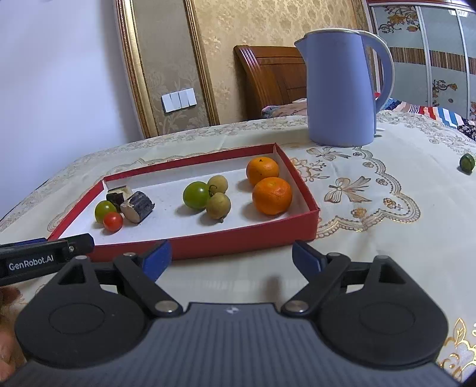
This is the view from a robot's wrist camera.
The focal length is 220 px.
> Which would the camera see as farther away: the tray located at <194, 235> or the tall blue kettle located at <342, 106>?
The tall blue kettle.
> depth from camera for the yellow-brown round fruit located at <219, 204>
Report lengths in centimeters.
23.6 centimeters.
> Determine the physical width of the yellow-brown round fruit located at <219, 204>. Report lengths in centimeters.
2.5 centimeters.
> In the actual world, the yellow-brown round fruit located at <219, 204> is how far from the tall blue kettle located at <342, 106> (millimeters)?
298 millimeters.
